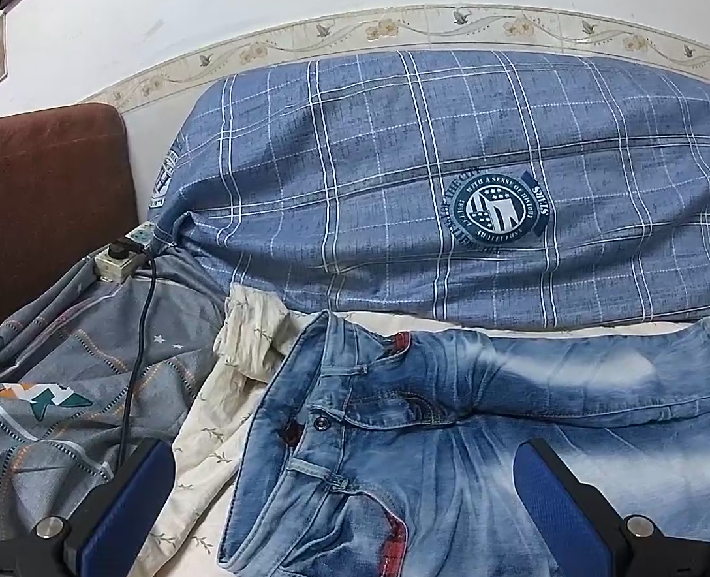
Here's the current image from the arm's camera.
Measured from the camera, is point (x=473, y=299) farther than the waistband at (x=278, y=465)? Answer: Yes.
I'm trying to tell which is farther from the camera, point (x=171, y=426) or point (x=189, y=502). Use a full sentence. Answer: Between point (x=171, y=426) and point (x=189, y=502), the more distant from the lens is point (x=171, y=426).
i need the depth for point (x=557, y=504)
A rough figure will do. Use a full sentence. Answer: From the lens, point (x=557, y=504) is about 0.08 meters away.
